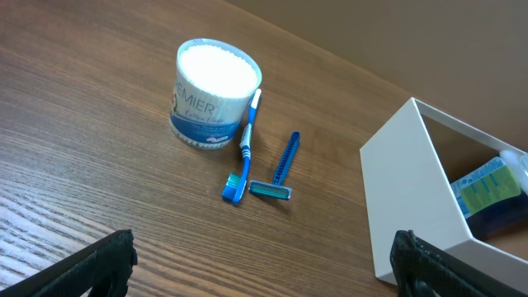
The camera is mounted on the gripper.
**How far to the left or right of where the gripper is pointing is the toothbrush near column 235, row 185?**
Left by 2.8cm.

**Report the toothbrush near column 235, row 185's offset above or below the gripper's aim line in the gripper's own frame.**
Down by 7.3cm.

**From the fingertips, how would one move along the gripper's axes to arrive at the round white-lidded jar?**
Left by 4.2cm / up by 2.5cm / forward by 18.1cm.

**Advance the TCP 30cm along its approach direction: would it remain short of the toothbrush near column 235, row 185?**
No.

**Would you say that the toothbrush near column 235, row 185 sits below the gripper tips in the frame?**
No.

